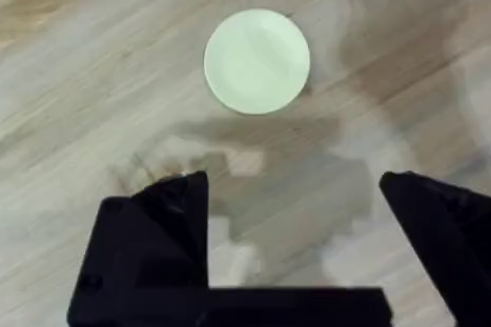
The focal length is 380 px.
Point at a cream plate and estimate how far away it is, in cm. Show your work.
Location: (258, 62)
Opposite edges: (203, 61), (310, 61)
Span in the image = 310 - 203 = 107 px
Physical span: about 11.7 cm
Depth = focal length * physical span / span in the image = 380 * 11.7 / 107 = 41.6 cm
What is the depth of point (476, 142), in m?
0.408
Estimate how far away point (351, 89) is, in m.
0.418
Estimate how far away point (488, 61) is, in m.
0.409
